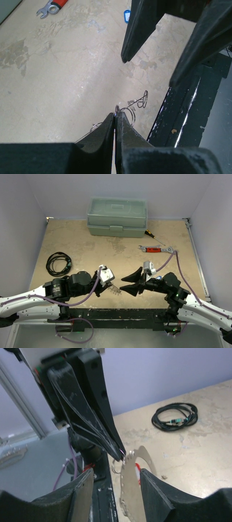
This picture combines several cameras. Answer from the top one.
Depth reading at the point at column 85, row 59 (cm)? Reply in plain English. About 43.8 centimeters.
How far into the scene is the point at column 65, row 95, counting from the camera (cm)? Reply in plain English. About 41.1 centimeters.
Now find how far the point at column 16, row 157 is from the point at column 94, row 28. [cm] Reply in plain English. ~47.3 centimeters
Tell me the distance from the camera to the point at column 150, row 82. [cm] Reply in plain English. Looks like 40.6 centimeters.
